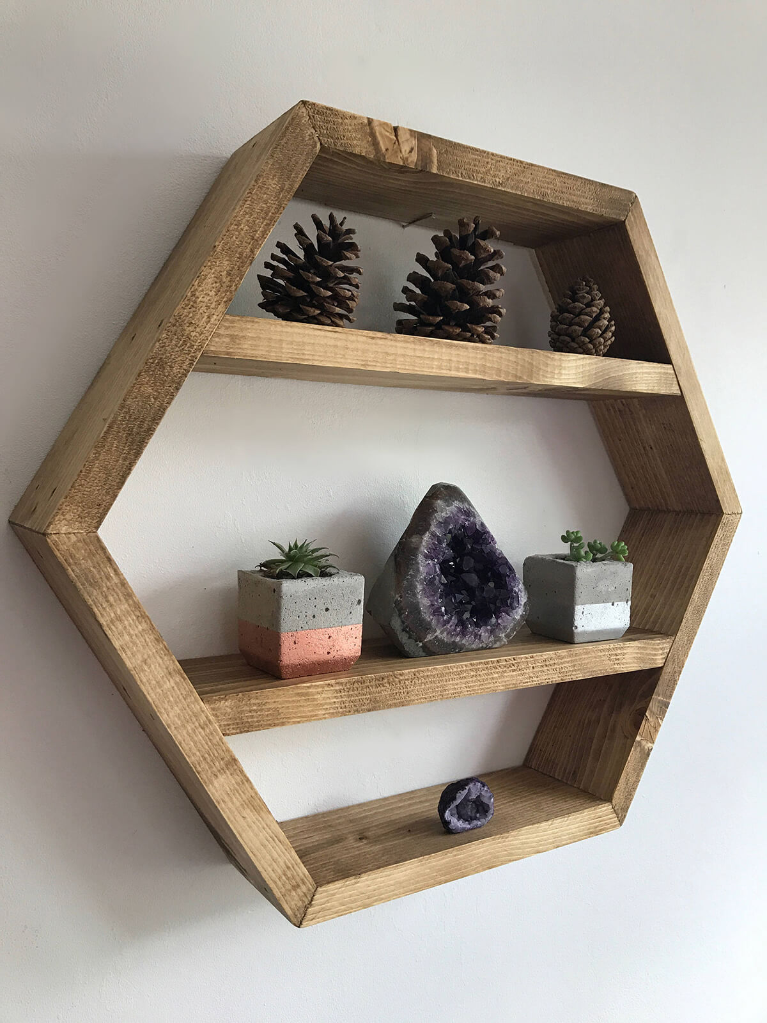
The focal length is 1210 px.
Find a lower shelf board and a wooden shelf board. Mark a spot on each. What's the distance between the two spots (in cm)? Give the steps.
Lower shelf board: pixel (409, 678), depth ≈ 75.6 cm
Wooden shelf board: pixel (424, 361), depth ≈ 74.2 cm
Difference across the image ≈ 19.5 cm
Depth difference = 75.6 - 74.2 = 1.4 cm
Straight-line distance = √(difference across the image² + depth difference²) = √(19.5² + 1.4²) = 19.6 cm
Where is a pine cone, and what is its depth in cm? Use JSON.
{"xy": [456, 288], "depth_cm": 77.1}
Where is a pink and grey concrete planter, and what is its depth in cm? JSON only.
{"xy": [301, 622], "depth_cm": 72.7}
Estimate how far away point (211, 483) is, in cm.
78.9
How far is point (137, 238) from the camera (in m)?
0.752
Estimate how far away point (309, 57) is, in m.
0.808
